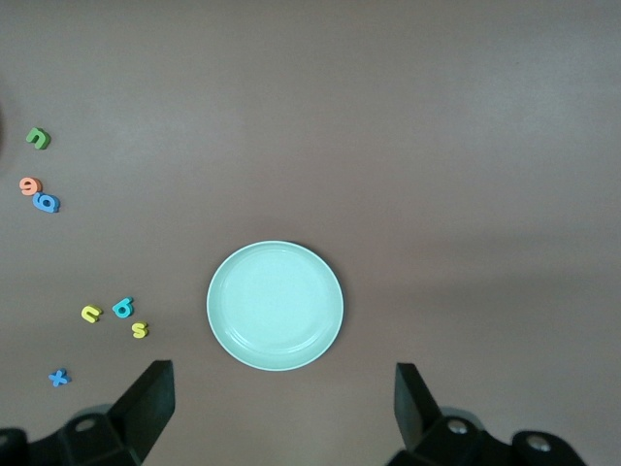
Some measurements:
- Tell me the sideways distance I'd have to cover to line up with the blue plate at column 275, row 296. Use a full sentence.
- Taken left-right from the claw, the blue plate at column 275, row 296 is located 4.2 cm to the left.
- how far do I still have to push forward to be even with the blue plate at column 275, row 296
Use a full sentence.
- The blue plate at column 275, row 296 lies ahead of the gripper tips, along the gripper axis, by 39.3 cm.
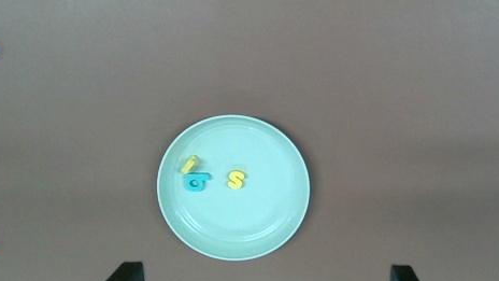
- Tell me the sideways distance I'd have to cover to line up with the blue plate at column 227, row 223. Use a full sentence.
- Taken left-right from the claw, the blue plate at column 227, row 223 is located 8.3 cm to the left.
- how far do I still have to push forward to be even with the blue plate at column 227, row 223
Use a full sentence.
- The blue plate at column 227, row 223 lies ahead of the gripper tips, along the gripper axis, by 39.6 cm.
